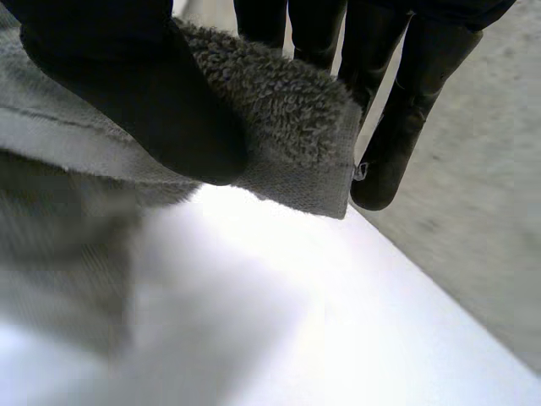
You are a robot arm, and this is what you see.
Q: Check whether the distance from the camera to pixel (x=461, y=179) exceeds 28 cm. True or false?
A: true
